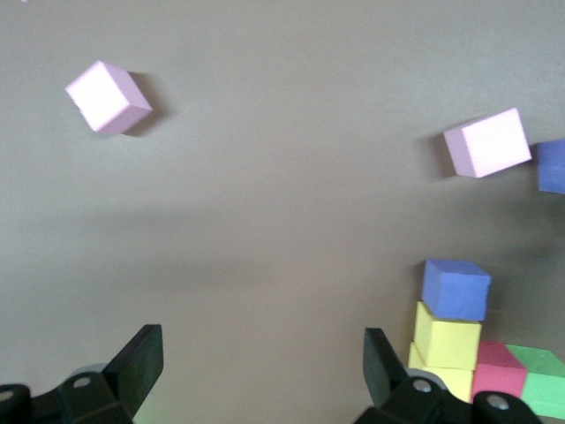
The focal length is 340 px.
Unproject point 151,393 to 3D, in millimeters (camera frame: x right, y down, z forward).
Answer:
(-221, 293, 560)

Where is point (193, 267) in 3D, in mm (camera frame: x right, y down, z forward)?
(-136, 76, 510)

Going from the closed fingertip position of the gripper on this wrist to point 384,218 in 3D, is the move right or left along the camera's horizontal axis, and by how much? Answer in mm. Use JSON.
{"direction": "right", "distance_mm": 145}

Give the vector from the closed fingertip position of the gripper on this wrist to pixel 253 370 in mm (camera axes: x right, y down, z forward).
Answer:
(-39, 179, 367)

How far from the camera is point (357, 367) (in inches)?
20.11

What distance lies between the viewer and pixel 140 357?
0.129 m

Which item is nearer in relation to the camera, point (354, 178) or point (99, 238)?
point (354, 178)

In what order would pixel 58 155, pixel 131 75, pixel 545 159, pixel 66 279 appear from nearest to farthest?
1. pixel 545 159
2. pixel 131 75
3. pixel 58 155
4. pixel 66 279

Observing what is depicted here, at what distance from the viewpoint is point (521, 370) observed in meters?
0.424

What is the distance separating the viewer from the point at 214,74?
0.455 m

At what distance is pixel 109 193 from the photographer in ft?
1.648

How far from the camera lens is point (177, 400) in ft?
1.829

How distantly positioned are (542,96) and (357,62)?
0.231 meters

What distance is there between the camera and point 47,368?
22.62 inches

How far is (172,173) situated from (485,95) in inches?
16.74

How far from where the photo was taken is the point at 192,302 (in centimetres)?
52.1

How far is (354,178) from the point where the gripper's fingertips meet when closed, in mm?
333

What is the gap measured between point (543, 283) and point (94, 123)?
0.623 m

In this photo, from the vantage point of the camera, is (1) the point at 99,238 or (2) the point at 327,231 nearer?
(2) the point at 327,231

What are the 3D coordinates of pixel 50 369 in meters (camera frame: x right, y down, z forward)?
(-0.397, 0.260, 0.574)

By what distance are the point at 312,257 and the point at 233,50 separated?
11.75 inches

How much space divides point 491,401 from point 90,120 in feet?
1.562

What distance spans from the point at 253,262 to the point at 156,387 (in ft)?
0.905

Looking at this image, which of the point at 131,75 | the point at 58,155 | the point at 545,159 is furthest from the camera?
the point at 58,155

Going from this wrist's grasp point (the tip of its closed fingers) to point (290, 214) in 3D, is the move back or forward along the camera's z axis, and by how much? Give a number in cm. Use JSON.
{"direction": "forward", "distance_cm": 31.5}

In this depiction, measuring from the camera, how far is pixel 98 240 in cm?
51.9

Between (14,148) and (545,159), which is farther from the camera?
(14,148)
